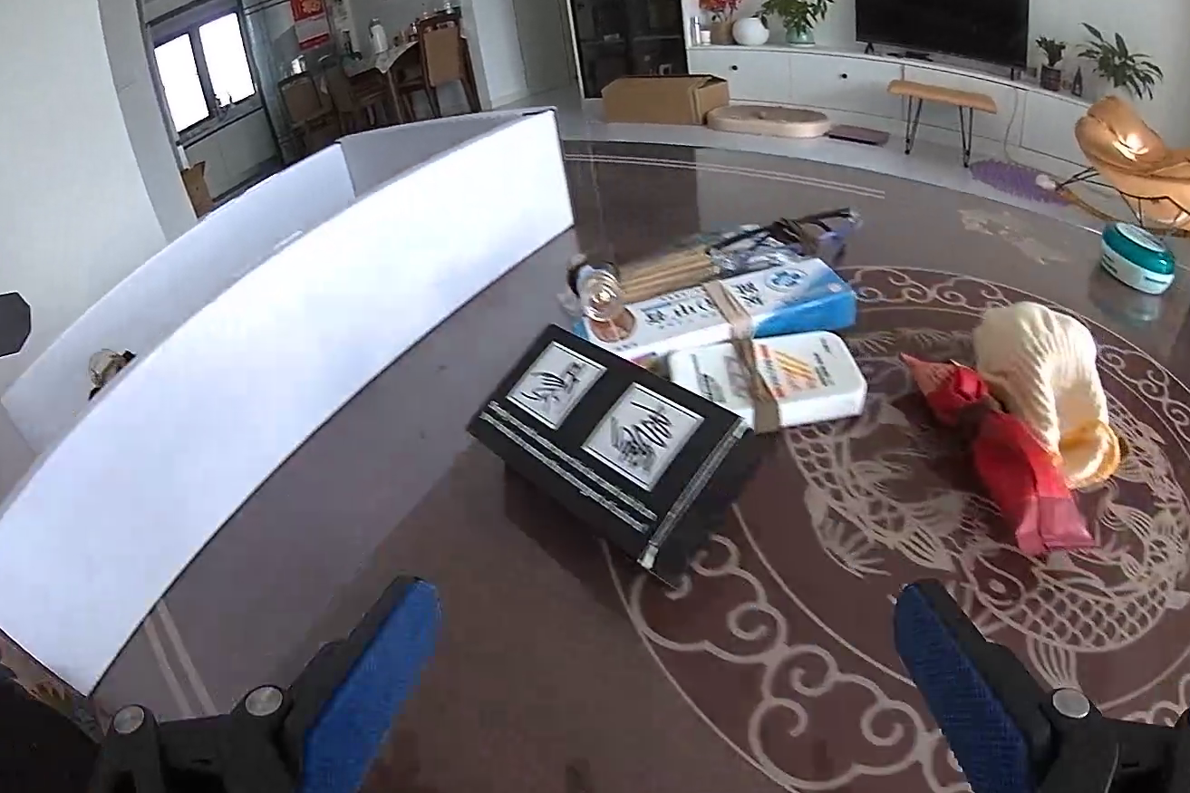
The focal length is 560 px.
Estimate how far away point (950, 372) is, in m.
0.224
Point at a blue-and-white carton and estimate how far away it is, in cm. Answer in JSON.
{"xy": [735, 309], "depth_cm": 26.9}
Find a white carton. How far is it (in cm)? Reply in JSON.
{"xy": [771, 381], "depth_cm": 24.6}
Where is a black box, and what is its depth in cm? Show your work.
Position in the image: (608, 436)
Endpoints: (567, 508), (663, 378)
Size in the image = √((663 − 567)² + (508 − 378)²) = 162 px
Real size ≈ 5.6 cm
Distance from the camera = focal length × real size ÷ size in the image = 560 × 5.6 ÷ 162 = 19.4 cm
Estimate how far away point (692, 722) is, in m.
0.155
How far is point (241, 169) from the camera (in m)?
3.720
